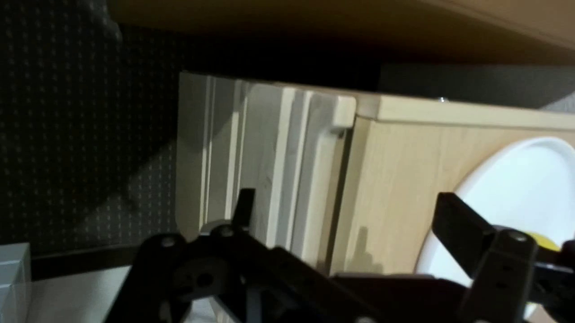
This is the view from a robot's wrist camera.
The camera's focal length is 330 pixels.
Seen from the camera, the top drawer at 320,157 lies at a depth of 27 centimeters.
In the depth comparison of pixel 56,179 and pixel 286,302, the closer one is pixel 286,302.
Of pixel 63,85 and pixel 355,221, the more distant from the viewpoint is pixel 63,85.
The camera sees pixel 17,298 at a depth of 57 centimeters.
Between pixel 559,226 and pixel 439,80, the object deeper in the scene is pixel 439,80.
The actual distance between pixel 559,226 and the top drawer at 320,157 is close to 37 centimeters.
